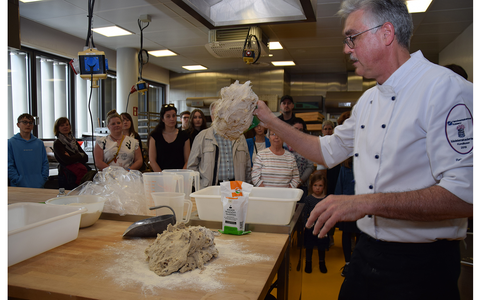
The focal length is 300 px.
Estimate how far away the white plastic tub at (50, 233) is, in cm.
111.6
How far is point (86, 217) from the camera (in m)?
1.40
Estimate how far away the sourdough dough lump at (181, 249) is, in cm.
97.7
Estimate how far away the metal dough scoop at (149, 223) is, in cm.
121.2
